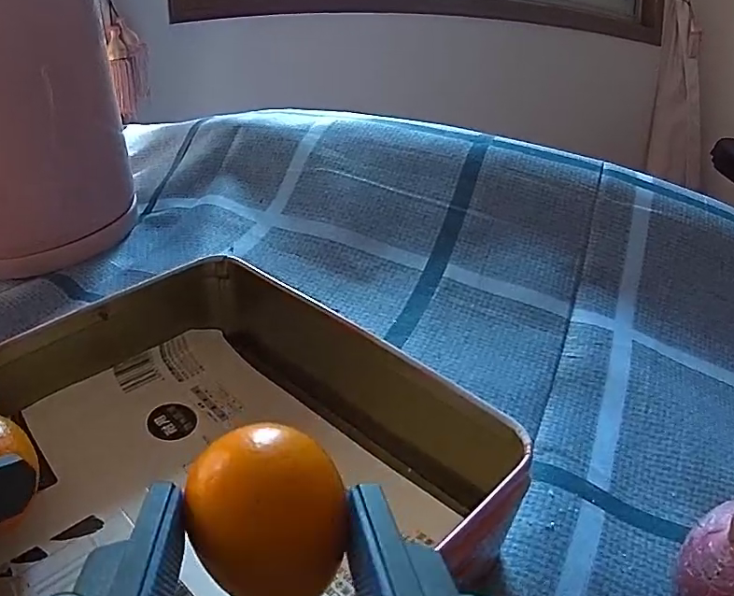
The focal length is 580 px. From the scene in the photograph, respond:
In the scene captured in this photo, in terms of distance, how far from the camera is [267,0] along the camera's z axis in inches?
40.92

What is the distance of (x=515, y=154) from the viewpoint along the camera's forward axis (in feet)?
1.097

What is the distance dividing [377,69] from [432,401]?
4.035ft

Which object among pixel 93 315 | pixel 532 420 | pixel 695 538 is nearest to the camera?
pixel 695 538

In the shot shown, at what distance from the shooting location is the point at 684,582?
136mm

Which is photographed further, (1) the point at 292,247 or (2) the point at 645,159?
(2) the point at 645,159

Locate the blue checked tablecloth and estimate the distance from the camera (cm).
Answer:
[675, 306], 27.6 cm

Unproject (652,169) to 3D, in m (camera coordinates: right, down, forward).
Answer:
(1.180, -0.534, 2.100)

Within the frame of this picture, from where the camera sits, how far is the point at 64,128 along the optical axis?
0.943 ft

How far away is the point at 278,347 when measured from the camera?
0.752 feet

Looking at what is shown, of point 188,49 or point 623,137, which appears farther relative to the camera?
point 623,137

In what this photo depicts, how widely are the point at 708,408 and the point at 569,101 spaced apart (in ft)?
5.645

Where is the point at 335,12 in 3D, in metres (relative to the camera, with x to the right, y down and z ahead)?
(-0.044, -0.620, 1.137)

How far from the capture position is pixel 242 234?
0.325 metres

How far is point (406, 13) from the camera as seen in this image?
4.068ft

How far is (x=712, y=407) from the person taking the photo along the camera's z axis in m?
0.230

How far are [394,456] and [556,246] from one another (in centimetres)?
16.5

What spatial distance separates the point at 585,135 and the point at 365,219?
5.838 ft
